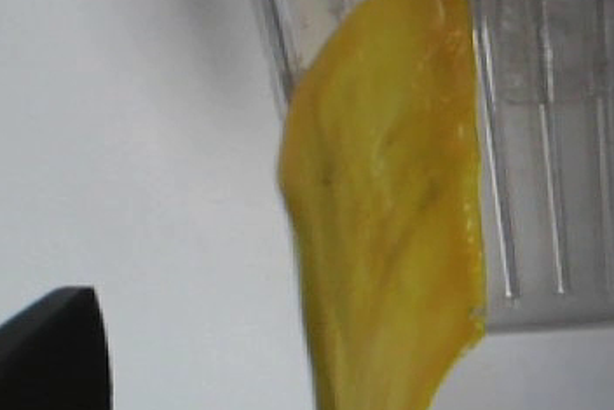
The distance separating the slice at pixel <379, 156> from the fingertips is 4 cm.
